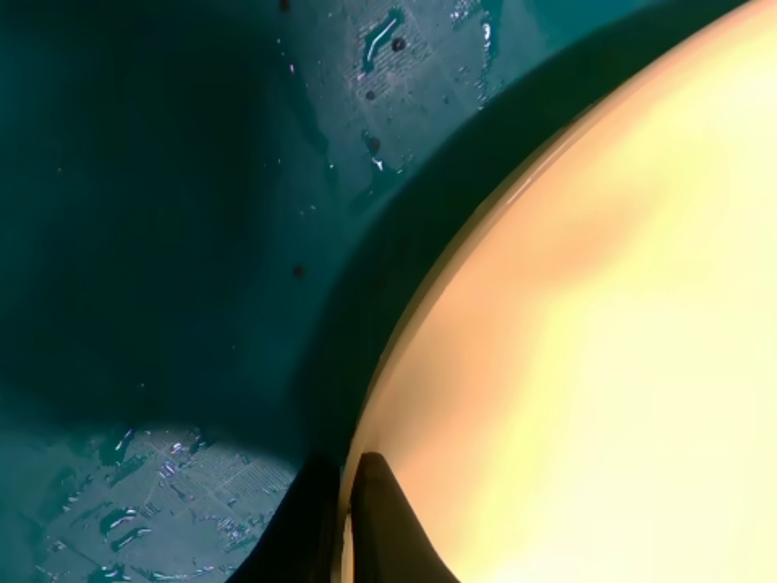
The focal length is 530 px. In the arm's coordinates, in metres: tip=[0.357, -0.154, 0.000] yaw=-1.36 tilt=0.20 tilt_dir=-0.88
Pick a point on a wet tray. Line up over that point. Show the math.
Wet tray: pixel (67, 243)
Going straight down, the gripper lands at: (334, 458)
Error right in the picture ≈ -0.041 m
Error up in the picture ≈ 0.044 m
Picture right, in the arm's axes = (cos(yaw), sin(yaw)) = (cos(-1.36), sin(-1.36)) = (0.209, -0.978)
Picture up, in the arm's axes = (-sin(yaw), cos(yaw)) = (0.978, 0.209)
Move = error right * picture right + error up * picture up = -0.041 * (0.209, -0.978) + 0.044 * (0.978, 0.209) = (0.034, 0.049) m
Goal = tip + move = (0.357, -0.154) + (0.034, 0.049) = (0.391, -0.105) m
Distance to move = sqrt(0.034^2 + 0.049^2) = 0.060 m
Lined up before the move (within 0.02 m)? 0.060 >= 0.02, so no
